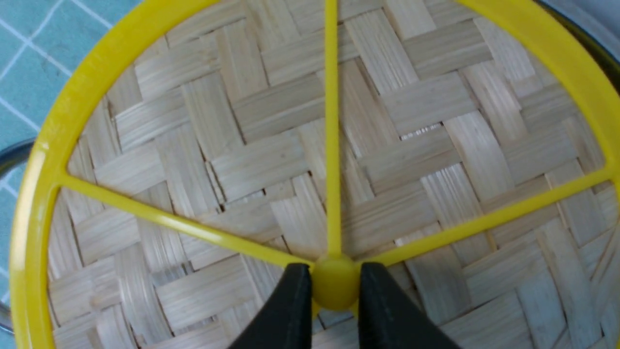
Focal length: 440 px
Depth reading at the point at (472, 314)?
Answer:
12.6 cm
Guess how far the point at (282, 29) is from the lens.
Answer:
14.5 cm
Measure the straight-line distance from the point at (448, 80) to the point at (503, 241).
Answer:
5.2 cm
